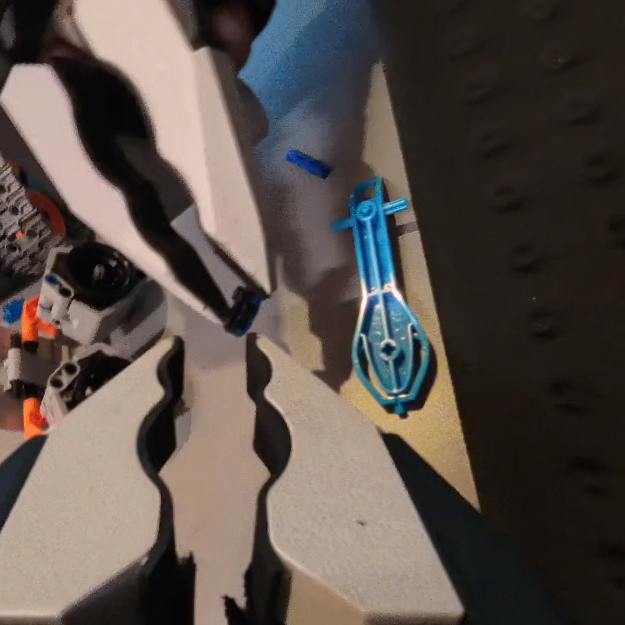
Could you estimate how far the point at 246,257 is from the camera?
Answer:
14.1 cm
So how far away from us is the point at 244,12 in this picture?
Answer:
15.0 cm
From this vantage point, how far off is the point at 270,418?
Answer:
10.0 cm
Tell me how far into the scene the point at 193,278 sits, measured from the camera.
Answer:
15.1 cm
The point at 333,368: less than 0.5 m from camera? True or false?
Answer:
true
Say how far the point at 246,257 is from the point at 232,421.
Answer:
8.2 cm
